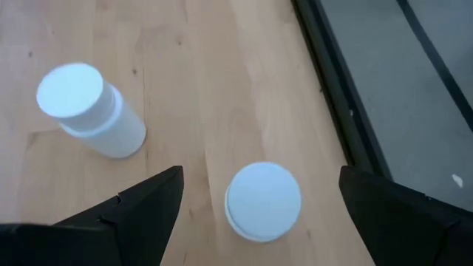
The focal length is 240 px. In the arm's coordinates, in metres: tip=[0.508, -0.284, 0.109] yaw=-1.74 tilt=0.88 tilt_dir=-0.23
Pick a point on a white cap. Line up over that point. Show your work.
White cap: at (263, 199)
Going straight down, the gripper lands at: (254, 189)
Offset right in the picture ≈ 0.005 m
Offset up in the picture ≈ -0.005 m
Picture right, in the arm's axes = (cos(yaw), sin(yaw)) = (cos(-1.74), sin(-1.74)) = (-0.168, -0.986)
Picture up, in the arm's axes = (-sin(yaw), cos(yaw)) = (0.986, -0.168)
Move = offset right × picture right + offset up × picture up = 0.005 × (-0.168, -0.986) + (-0.005) × (0.986, -0.168) = (-0.006, -0.004) m
New position = tip + move = (0.508, -0.284) + (-0.006, -0.004) = (0.502, -0.288) m
Distance to move = √((-0.006)² + (-0.004)²) = 0.007 m
Lined up already (within 0.02 m)? 0.007 < 0.02, so yes
